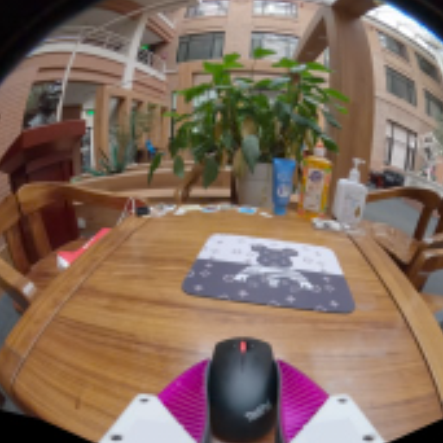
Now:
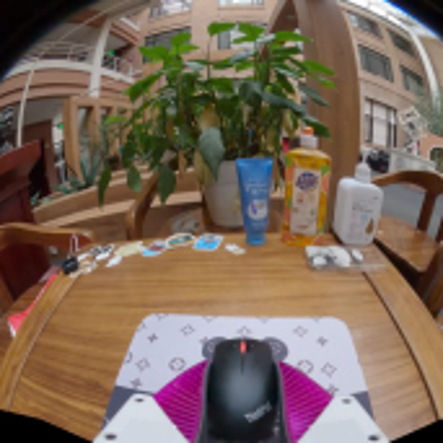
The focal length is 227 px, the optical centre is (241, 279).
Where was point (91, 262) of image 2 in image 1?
[160, 211]
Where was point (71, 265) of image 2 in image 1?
[142, 211]
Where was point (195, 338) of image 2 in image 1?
[246, 244]
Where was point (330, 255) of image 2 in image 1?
[327, 223]
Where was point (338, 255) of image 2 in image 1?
[332, 224]
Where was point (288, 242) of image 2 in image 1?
[301, 214]
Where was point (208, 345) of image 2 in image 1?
[254, 247]
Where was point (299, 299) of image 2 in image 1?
[305, 238]
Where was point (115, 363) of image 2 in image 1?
[195, 251]
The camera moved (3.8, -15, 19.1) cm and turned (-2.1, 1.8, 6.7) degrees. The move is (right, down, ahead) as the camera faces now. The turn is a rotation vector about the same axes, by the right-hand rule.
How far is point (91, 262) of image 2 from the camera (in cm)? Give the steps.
In image 1: (160, 211)
Lens distortion: too large to triangulate
Depth by eye: about 39.3 cm
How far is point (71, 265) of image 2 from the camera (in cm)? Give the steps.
In image 1: (142, 211)
Lens distortion: too large to triangulate
Depth by eye: about 36.7 cm
